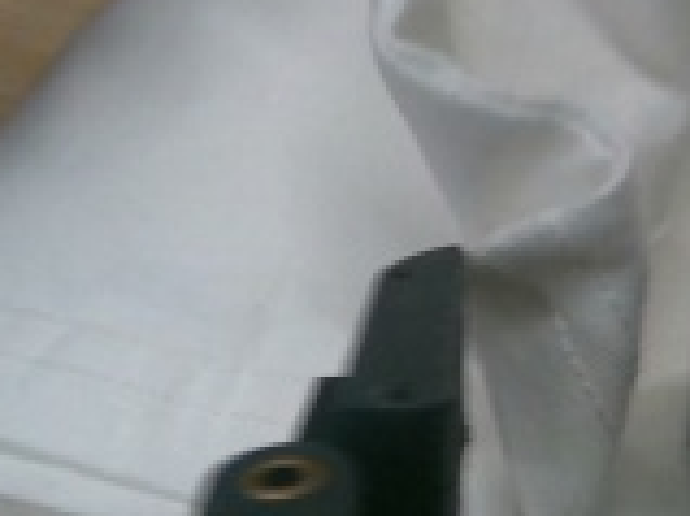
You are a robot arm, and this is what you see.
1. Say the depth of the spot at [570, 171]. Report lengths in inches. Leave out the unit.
3.7
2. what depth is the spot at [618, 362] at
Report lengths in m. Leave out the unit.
0.094
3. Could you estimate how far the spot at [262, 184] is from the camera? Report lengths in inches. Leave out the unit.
7.3
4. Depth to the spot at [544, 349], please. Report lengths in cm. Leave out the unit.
9.7
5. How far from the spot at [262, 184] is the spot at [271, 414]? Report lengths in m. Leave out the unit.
0.054
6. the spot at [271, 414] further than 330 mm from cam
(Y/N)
N
